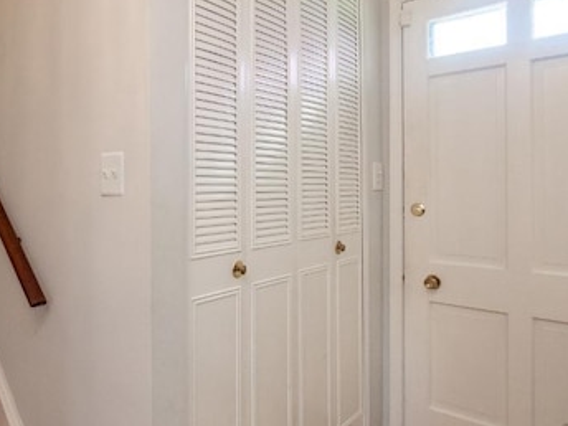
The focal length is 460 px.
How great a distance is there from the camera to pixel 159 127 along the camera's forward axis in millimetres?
1232

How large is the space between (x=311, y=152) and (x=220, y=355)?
926 millimetres

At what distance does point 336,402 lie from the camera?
7.12ft

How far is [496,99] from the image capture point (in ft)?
7.43

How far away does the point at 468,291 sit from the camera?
236 cm

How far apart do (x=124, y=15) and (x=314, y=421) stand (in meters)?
1.73

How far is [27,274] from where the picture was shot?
1459 millimetres

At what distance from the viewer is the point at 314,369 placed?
201 cm

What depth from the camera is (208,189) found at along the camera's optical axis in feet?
4.72

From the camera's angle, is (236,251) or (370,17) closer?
(236,251)

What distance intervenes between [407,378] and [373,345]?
239mm

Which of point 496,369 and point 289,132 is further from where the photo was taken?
point 496,369

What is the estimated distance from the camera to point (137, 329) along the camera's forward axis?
126 centimetres

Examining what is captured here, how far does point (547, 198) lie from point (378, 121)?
2.62 ft

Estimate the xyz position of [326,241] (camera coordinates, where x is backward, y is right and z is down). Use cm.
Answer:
(-210, 16, 12)

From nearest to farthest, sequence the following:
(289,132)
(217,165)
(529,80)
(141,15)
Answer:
(141,15)
(217,165)
(289,132)
(529,80)

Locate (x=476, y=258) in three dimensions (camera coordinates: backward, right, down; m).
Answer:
(-2.34, 0.85, 0.20)

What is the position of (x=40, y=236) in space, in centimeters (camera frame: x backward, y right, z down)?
(-152, -88, 9)

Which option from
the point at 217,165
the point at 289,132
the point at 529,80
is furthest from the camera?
the point at 529,80

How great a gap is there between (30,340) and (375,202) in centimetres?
175

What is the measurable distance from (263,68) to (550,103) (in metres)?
1.26

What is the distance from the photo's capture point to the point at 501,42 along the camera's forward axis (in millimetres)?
2248

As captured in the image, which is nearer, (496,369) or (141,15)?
(141,15)
